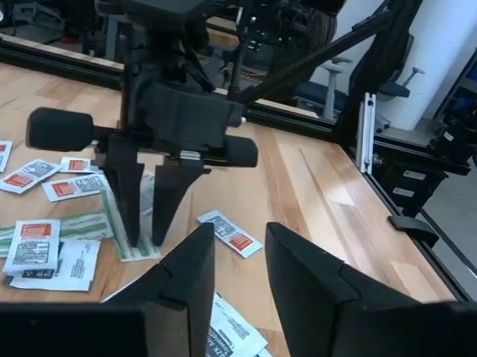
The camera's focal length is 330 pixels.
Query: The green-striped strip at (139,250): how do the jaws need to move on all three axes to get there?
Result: 2.8 inches left; 3.6 inches down; 5.5 inches forward.
